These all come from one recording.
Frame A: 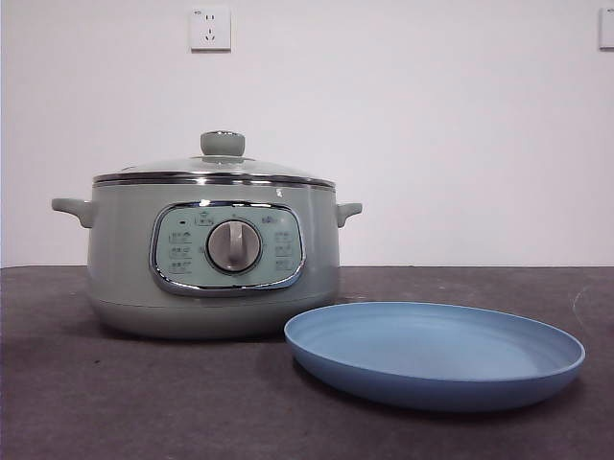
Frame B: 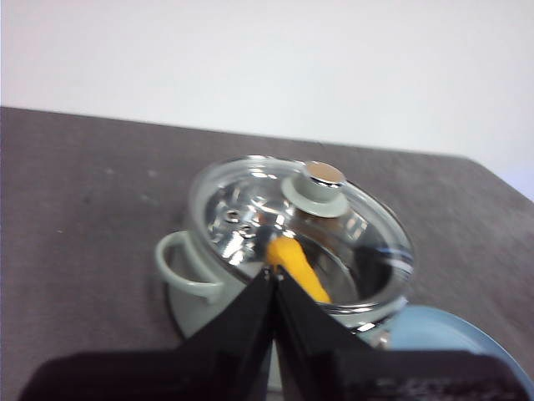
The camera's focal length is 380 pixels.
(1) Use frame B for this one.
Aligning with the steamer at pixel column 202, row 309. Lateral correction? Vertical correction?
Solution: 6.2 cm to the left, 13.5 cm down.
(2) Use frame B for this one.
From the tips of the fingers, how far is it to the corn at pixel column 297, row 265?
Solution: 27.4 cm.
